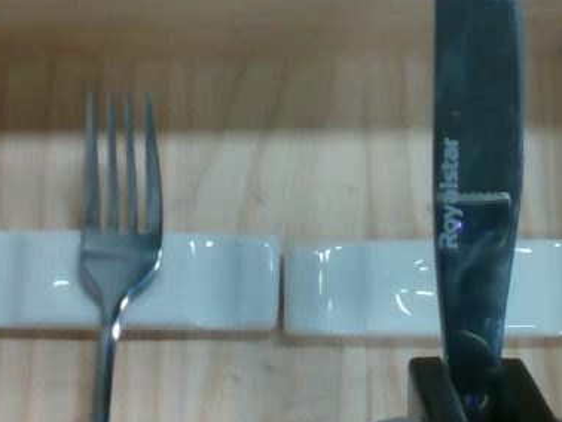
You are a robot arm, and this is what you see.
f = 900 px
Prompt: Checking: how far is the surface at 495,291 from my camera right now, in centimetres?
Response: 17.2 cm.

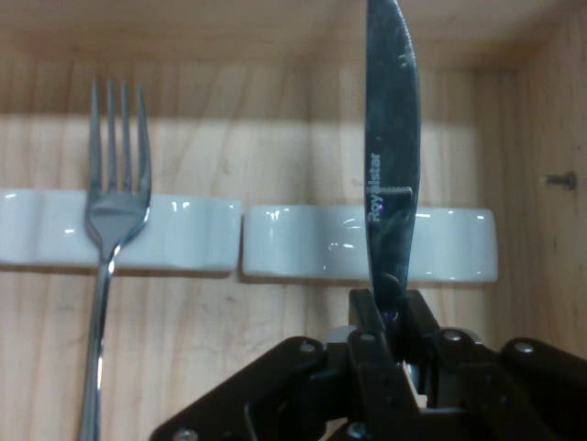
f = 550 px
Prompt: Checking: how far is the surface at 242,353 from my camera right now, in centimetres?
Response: 24.4 cm.

